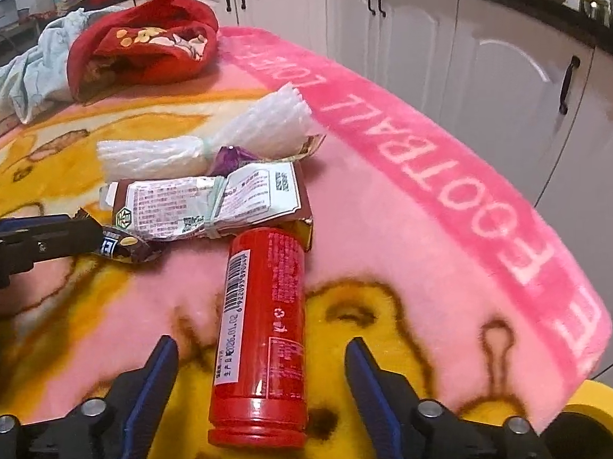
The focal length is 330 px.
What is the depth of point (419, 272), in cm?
15.3
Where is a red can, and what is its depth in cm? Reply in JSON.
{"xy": [259, 387], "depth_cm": 10.1}
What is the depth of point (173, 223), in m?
0.173
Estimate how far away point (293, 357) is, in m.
0.110
